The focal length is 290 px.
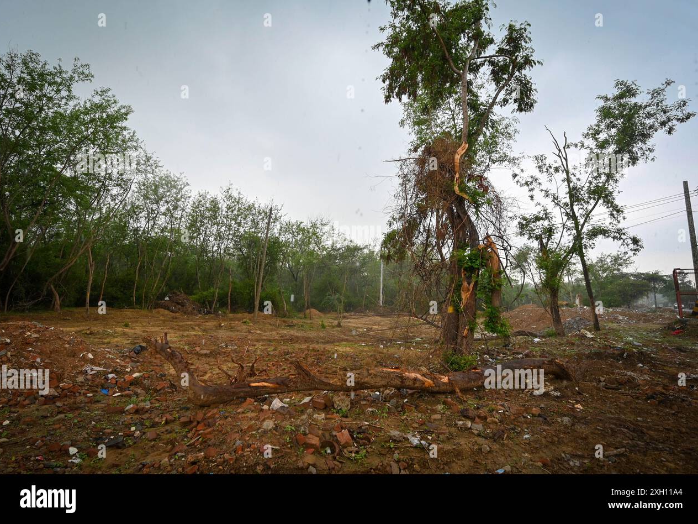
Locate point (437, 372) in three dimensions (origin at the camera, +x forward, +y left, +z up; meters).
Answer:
(5.76, -1.78, -2.23)

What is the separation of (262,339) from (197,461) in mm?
8866

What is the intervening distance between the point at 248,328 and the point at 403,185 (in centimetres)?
1197

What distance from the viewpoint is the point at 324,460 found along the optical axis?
2.97 meters

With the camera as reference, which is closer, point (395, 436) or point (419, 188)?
point (395, 436)

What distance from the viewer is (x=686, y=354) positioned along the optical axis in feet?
26.9

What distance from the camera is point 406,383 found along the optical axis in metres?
4.58

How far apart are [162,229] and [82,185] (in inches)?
281

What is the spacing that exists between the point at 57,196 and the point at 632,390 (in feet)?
78.8

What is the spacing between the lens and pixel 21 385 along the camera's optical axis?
524cm

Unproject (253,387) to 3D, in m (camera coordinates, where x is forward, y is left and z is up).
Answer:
(4.39, 1.45, -1.92)

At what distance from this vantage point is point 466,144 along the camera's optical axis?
637cm

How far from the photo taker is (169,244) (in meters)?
22.5

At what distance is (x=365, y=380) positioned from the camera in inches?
178

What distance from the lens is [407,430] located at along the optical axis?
3.71m

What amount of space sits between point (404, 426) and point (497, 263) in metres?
4.01

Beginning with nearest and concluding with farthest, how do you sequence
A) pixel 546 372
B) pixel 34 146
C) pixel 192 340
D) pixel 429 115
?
pixel 546 372
pixel 429 115
pixel 192 340
pixel 34 146

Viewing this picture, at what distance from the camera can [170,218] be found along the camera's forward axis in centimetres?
2277

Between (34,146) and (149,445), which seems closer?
(149,445)

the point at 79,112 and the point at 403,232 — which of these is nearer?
the point at 403,232

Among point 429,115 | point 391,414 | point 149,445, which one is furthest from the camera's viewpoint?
point 429,115

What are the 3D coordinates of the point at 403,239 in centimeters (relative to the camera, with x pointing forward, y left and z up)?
(671, -129, 52)

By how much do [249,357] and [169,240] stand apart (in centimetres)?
1946
